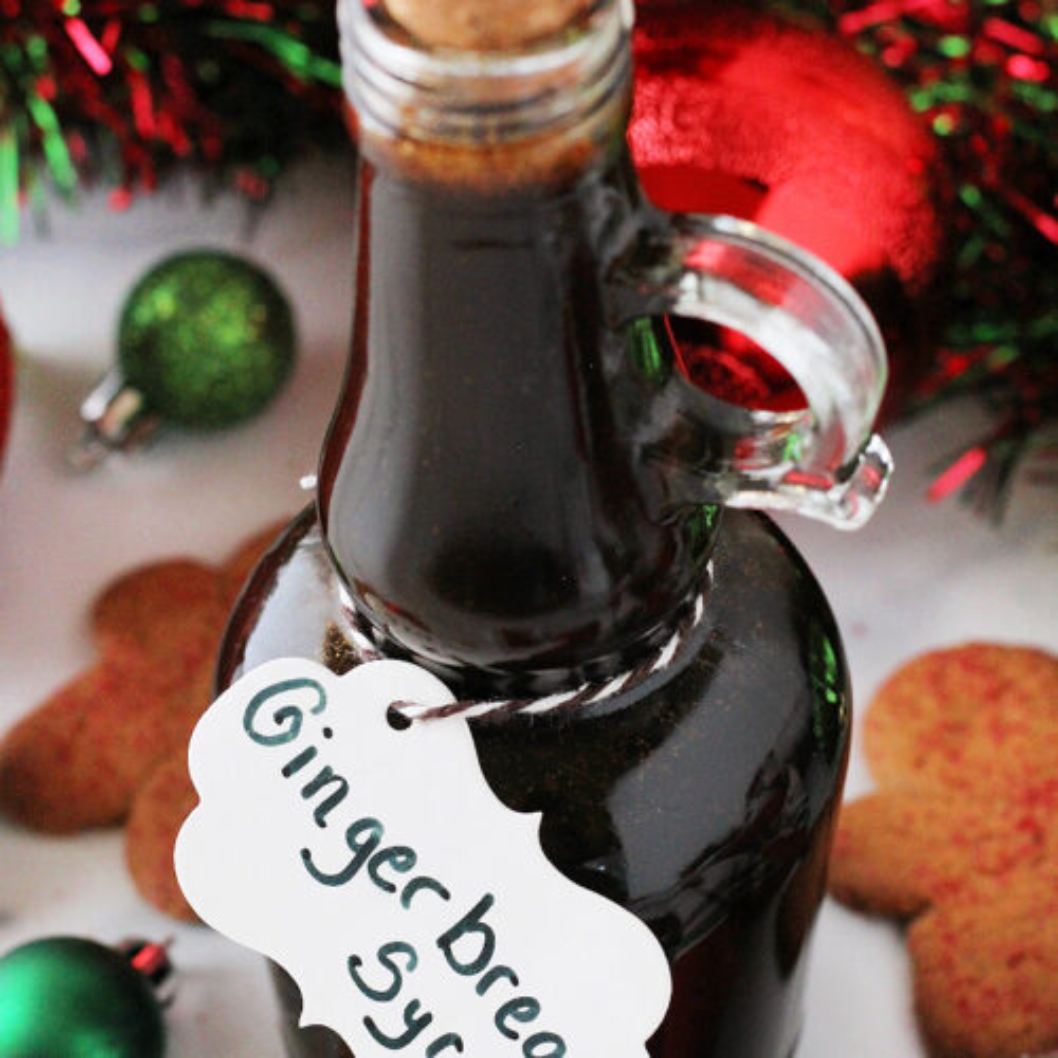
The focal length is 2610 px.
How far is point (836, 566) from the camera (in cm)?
39.0
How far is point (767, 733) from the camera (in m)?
0.28
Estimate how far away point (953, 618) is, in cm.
38.5
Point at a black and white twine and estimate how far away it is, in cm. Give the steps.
Position in the image: (542, 701)
Edge pixels: (356, 659), (686, 646)
Size in the image = sqrt((686 - 356)**2 + (659 - 646)**2) = 330 px
True size ~ 3.5 cm
Depth = focal length * true size / size in the image = 2610 * 3.5 / 330 = 27.7 cm
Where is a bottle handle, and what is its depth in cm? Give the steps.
Position in the image: (794, 337)
Edge pixels: (667, 214), (849, 527)
Size in the image = sqrt((849 - 667)**2 + (527 - 214)**2) = 362 px
True size ~ 3.3 cm
Depth = focal length * true size / size in the image = 2610 * 3.3 / 362 = 23.8 cm
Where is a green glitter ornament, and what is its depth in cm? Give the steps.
Position in the image: (191, 352)
Edge pixels: (73, 458), (271, 280)
Size in the image = sqrt((271 - 73)**2 + (458 - 280)**2) = 266 px
True size ~ 3.9 cm
Depth = focal length * true size / size in the image = 2610 * 3.9 / 266 = 38.3 cm
